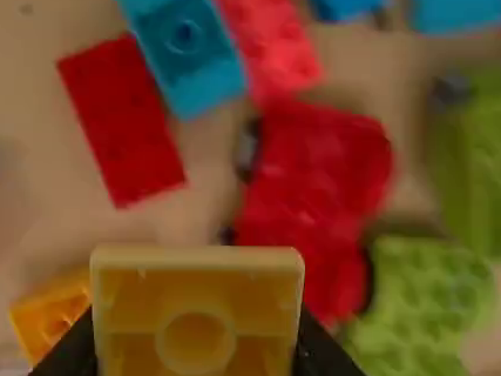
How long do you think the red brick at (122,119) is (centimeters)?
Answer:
roughly 6.4 centimeters
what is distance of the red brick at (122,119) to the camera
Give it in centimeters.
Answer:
roughly 18.3 centimeters
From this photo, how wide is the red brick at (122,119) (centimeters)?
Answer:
roughly 3.3 centimeters
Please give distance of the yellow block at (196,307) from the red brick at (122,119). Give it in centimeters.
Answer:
roughly 12.1 centimeters
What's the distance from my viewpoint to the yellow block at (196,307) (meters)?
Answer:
roughly 0.071 meters
